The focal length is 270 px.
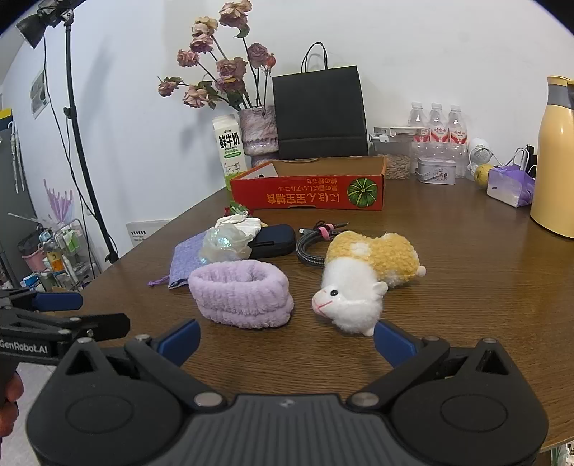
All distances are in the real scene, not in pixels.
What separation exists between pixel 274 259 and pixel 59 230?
1.70 metres

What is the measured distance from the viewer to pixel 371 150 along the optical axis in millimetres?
664

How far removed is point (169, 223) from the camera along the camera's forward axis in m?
0.60

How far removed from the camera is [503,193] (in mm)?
452

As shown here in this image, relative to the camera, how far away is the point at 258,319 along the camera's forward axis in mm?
240

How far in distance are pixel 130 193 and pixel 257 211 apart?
3.152 ft

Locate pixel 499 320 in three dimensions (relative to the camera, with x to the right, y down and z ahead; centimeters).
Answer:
(21.3, 6.3, 20.1)

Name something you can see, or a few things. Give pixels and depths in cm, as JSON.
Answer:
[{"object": "plush hamster", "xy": [366, 280], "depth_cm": 22.5}, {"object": "red box", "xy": [309, 195], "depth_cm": 51.4}]

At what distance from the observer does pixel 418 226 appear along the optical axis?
0.41 meters

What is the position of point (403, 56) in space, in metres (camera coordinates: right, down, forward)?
(0.338, -0.595, 0.560)

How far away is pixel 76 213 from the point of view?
4.437 ft

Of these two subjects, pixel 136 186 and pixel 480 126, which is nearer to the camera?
pixel 480 126

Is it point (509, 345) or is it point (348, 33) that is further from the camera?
point (348, 33)

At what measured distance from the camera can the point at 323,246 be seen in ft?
1.25

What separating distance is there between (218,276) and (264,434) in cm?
22.5

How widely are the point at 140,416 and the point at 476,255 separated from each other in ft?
1.30

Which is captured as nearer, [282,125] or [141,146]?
[282,125]

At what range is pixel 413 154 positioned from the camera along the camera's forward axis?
0.64 m
